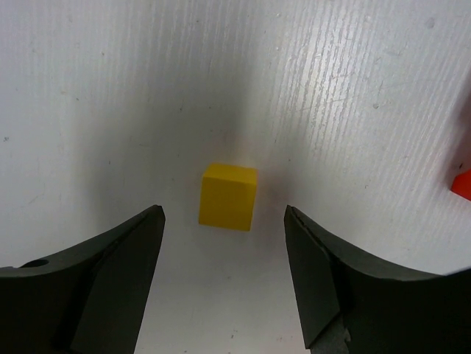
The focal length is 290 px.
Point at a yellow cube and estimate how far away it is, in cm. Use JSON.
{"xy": [228, 186], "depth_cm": 13.2}
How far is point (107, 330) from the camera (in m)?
0.086
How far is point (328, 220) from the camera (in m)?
0.156
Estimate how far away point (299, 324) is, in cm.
17.8
